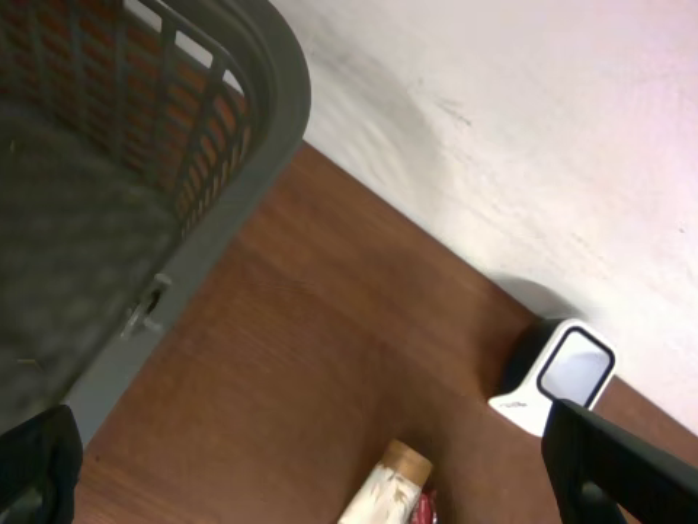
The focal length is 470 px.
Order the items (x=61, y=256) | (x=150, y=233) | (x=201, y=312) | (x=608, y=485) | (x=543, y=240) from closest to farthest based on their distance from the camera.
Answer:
1. (x=608, y=485)
2. (x=61, y=256)
3. (x=150, y=233)
4. (x=201, y=312)
5. (x=543, y=240)

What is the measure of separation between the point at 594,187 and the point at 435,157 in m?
0.149

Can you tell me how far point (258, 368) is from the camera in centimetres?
47.9

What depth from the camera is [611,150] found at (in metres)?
0.398

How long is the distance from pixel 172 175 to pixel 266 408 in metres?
0.245

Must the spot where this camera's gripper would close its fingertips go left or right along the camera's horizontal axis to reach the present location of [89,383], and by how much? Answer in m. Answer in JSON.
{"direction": "left", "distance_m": 0.096}

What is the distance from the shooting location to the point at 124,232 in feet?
1.389

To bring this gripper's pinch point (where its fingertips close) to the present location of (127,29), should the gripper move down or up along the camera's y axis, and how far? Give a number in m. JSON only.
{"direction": "up", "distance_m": 0.182}

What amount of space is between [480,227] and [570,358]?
0.574ft

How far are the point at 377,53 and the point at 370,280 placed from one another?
246 mm

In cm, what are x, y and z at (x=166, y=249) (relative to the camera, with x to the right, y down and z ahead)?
(-17.3, -1.2, 43.5)

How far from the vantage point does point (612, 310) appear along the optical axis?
56.3cm

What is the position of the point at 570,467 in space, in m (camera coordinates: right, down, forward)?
(0.041, 0.038, 0.089)

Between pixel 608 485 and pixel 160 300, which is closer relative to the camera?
pixel 608 485

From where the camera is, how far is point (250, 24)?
0.249 metres

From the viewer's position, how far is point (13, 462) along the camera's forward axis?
0.071m

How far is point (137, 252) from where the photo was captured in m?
0.424

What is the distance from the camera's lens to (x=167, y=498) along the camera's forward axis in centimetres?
41.6

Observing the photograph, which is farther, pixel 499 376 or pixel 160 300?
pixel 499 376

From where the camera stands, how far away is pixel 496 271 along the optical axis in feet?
1.987

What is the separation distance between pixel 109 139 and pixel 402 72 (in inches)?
10.63

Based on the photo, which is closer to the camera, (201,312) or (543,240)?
(201,312)

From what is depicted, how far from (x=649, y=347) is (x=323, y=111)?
0.475 meters

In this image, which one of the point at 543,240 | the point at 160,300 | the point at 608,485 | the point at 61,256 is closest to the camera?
the point at 608,485

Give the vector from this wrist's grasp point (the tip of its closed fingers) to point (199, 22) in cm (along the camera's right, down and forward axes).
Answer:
(-7.6, -16.9, 16.6)

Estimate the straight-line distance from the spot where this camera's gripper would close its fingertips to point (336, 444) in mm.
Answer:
426

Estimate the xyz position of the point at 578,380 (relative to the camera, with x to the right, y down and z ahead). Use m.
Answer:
(0.254, 0.132, 0.541)
